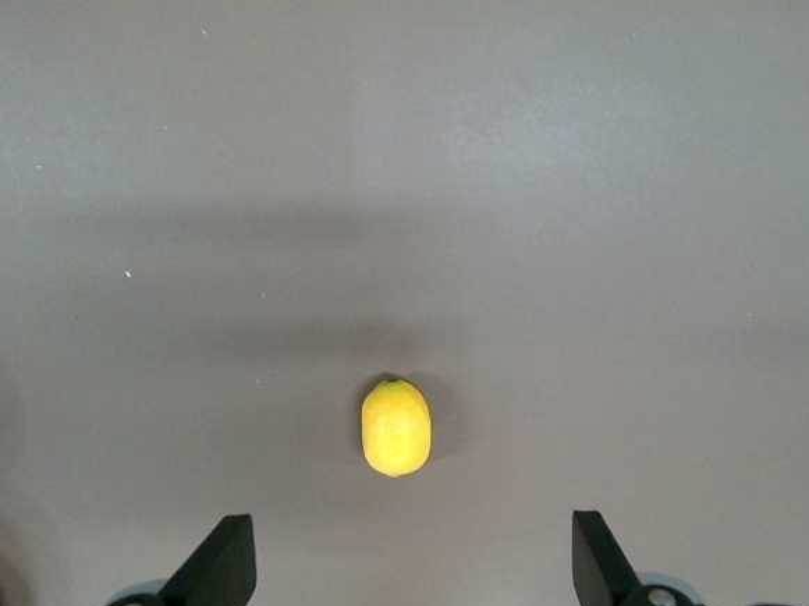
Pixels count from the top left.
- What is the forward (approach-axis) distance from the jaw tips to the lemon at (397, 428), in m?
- 0.285 metres.
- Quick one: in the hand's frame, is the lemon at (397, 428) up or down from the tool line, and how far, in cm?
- Down by 6.0 centimetres.
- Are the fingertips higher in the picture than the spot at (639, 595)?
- Yes.
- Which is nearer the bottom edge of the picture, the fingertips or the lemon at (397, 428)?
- The fingertips.
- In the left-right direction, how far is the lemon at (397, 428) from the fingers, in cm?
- Left by 3.0 centimetres.
